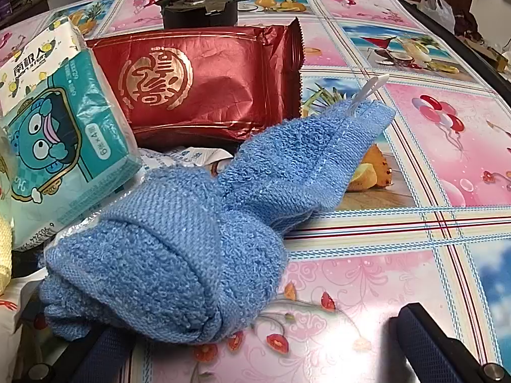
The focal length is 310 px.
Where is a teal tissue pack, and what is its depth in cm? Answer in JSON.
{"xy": [64, 142], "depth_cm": 8.9}
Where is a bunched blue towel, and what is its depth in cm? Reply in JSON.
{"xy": [190, 248], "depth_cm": 7.4}
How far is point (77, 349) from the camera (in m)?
0.074
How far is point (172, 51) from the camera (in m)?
0.138
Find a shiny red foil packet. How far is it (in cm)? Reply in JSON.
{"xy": [200, 76], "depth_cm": 14.0}
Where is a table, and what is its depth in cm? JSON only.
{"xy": [497, 157], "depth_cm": 17.0}
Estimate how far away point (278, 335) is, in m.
0.109
